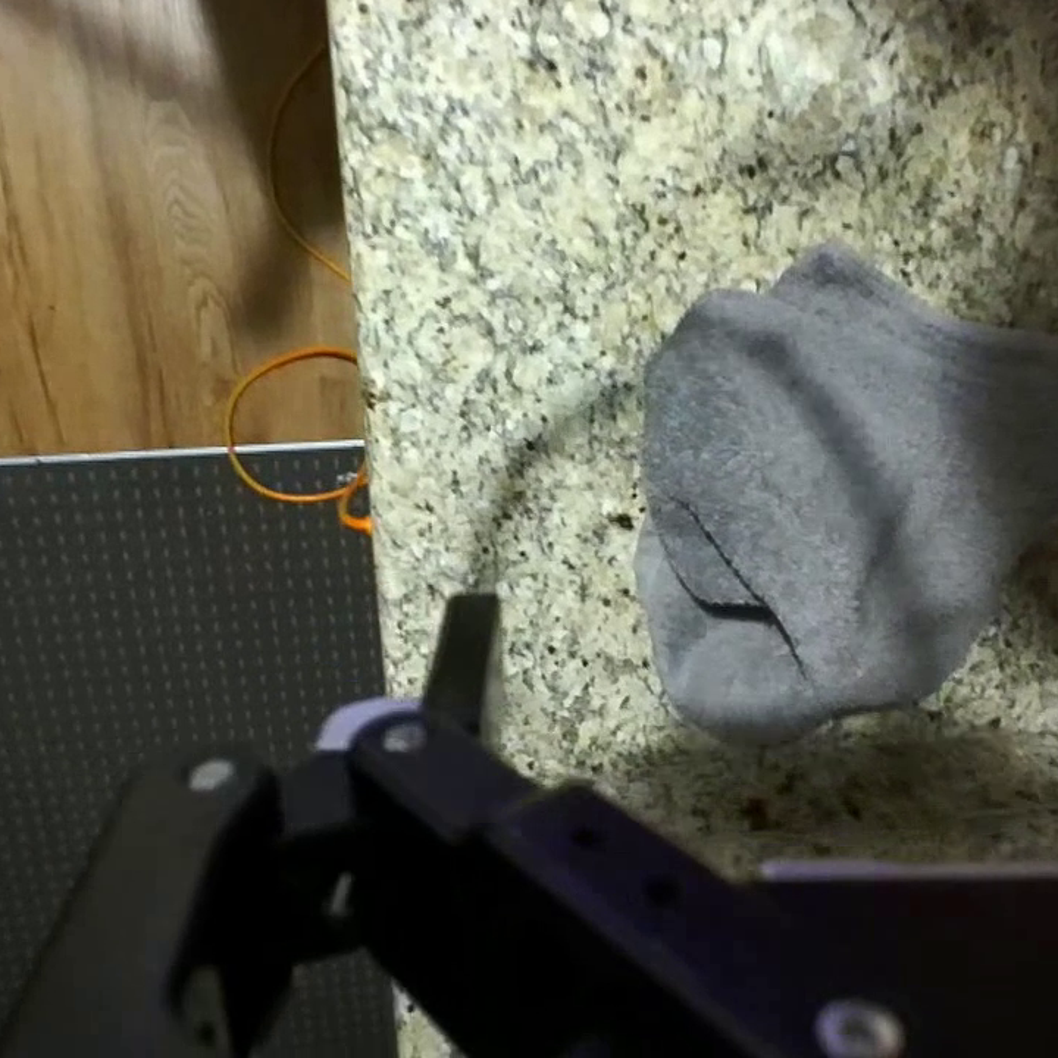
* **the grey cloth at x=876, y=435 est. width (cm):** 19.9
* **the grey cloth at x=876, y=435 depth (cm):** 46.1
